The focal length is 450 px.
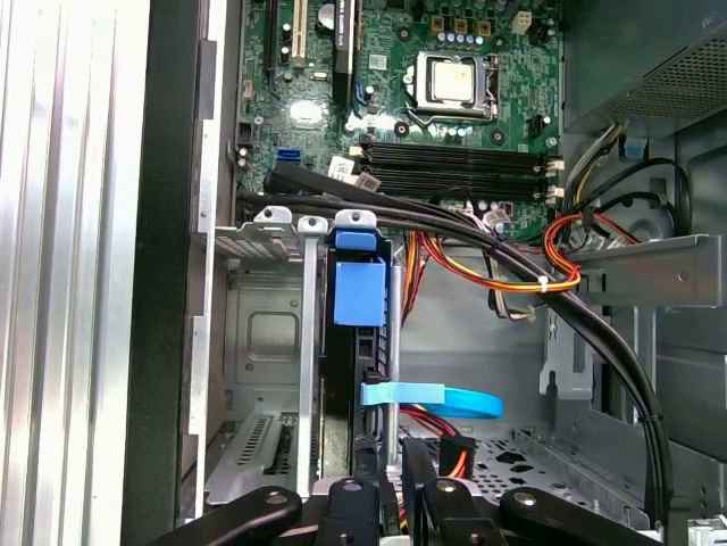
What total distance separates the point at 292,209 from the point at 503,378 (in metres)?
0.211

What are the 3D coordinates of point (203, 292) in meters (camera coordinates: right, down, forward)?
(-0.062, 0.005, 0.173)

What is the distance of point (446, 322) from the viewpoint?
34.9cm

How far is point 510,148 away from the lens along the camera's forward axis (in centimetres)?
34.5

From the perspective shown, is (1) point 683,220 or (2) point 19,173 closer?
(2) point 19,173

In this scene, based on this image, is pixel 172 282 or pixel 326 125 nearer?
pixel 172 282

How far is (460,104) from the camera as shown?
0.337 metres

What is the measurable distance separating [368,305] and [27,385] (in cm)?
28.2

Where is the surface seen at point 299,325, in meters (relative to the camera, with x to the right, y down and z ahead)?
(-0.048, 0.035, 0.335)

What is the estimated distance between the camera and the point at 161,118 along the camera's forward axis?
0.541ft

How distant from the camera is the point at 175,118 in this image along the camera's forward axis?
0.543ft

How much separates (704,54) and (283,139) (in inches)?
10.24

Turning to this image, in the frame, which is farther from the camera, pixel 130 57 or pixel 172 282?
pixel 130 57

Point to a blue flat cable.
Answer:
[437, 398]

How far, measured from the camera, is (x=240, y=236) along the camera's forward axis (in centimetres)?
20.2

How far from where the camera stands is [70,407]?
31.8cm

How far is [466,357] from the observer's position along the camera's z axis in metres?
0.350
